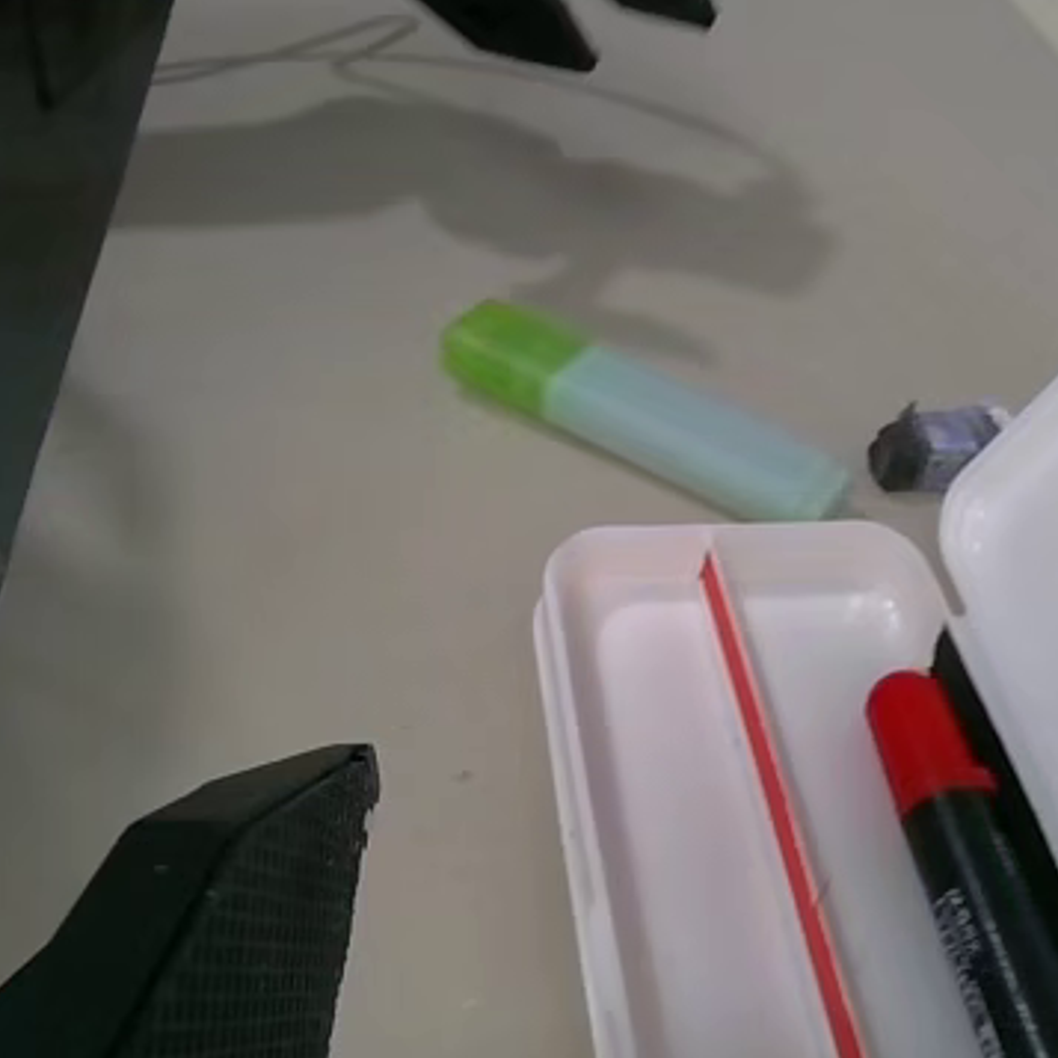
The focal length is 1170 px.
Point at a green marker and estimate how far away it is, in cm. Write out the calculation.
Location: (511, 354)
Edges: (452, 324), (833, 508)
Apparent span = √((833 - 452)² + (508 - 324)²) = 423 px
Real span ≈ 11.0 cm
Distance = focal length × real span / apparent span = 1170 × 11.0 / 423 = 30.4 cm
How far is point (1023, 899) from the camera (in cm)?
19.8
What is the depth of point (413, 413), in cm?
29.8
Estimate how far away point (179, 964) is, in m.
0.064
